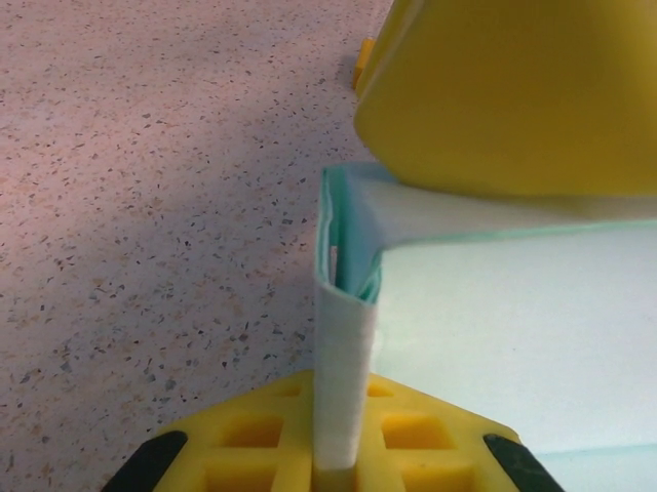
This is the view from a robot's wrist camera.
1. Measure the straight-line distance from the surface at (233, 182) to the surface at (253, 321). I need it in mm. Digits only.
75
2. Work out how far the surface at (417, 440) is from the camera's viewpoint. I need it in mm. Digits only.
71
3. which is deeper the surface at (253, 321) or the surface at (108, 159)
surface at (108, 159)
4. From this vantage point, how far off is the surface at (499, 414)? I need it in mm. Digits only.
115
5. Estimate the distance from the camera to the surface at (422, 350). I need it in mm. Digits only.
99
